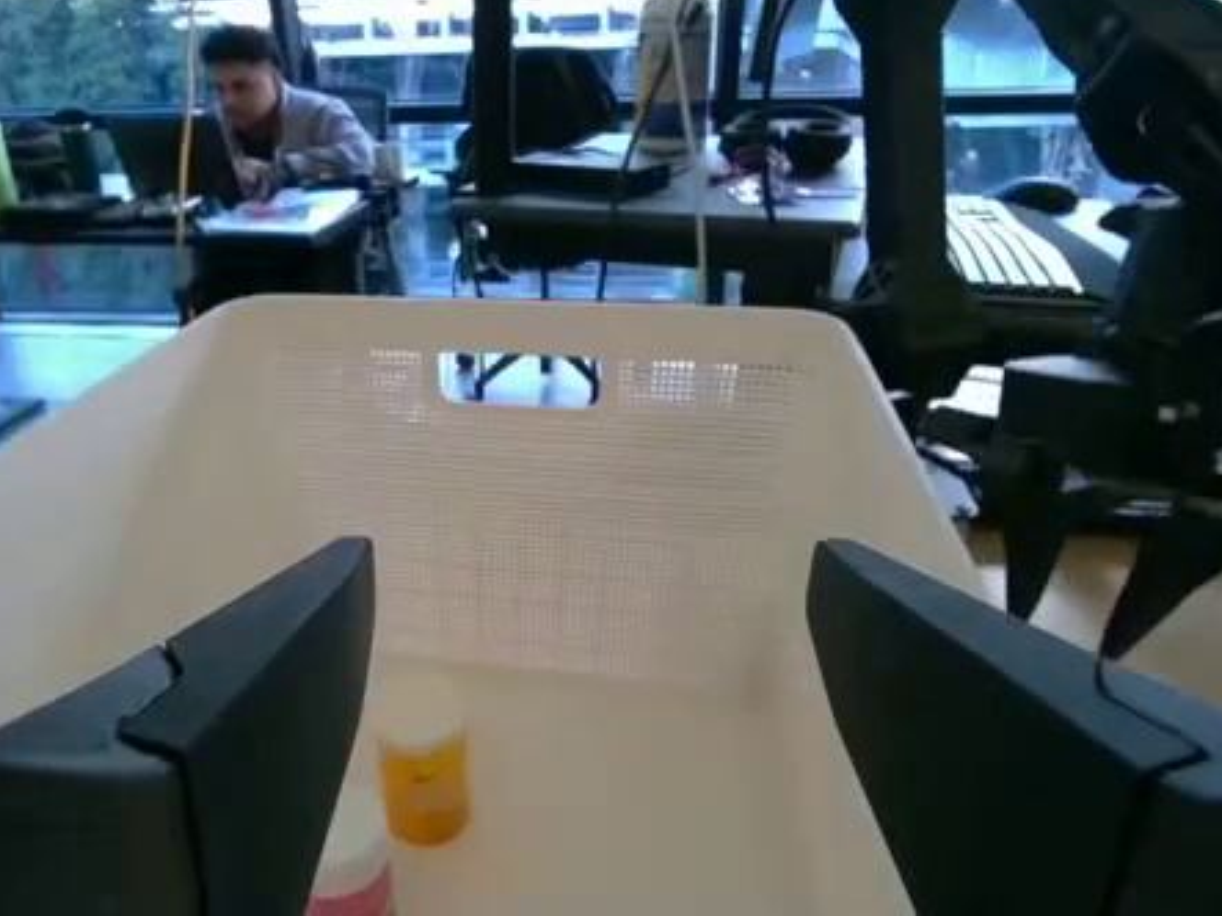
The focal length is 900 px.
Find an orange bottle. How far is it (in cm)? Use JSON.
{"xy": [423, 732], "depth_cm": 38.2}
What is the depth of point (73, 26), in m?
3.234
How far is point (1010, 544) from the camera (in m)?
0.449
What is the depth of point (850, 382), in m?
0.362
